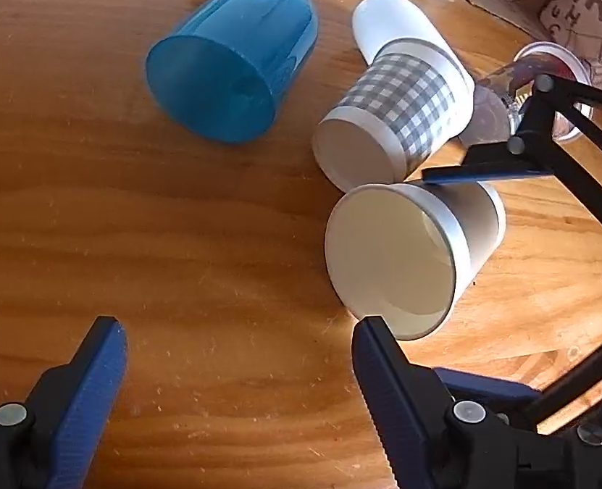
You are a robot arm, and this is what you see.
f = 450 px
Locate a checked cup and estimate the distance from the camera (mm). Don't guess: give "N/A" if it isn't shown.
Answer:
(394,119), 212 mm
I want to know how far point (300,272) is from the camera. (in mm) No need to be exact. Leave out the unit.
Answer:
220
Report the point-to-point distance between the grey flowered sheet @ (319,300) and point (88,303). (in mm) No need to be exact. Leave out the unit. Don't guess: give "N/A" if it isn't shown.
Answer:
N/A
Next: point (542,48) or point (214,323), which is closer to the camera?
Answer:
point (214,323)
